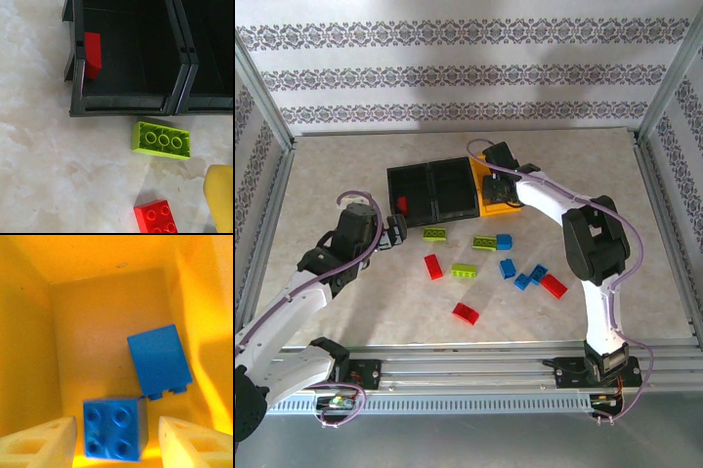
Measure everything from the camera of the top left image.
Vertical direction from the tool axis to the red lego at 155,218 in wrist view = Down.
the lime green lego at 162,139 distance (gripper tips) = 21 centimetres.
end effector lateral offset to the red lego at 155,218 = Right: 7 centimetres.
gripper approach distance the red lego at 155,218 = 9 centimetres.
